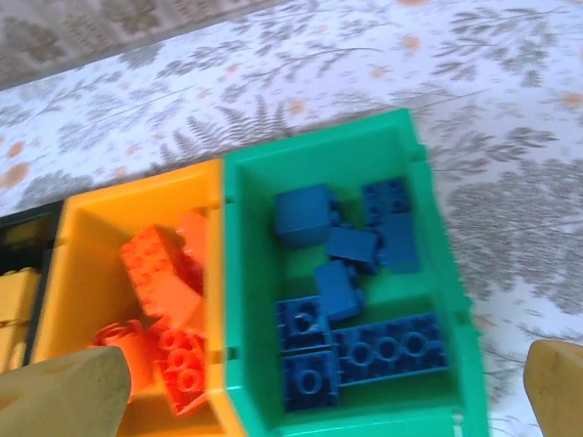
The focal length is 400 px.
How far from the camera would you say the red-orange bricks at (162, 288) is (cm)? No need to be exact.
approximately 24 cm
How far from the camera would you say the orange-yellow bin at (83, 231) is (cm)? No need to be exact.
approximately 27 cm
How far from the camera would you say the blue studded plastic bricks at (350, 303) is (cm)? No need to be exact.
approximately 24 cm
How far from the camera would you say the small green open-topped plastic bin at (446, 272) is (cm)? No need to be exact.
approximately 19 cm
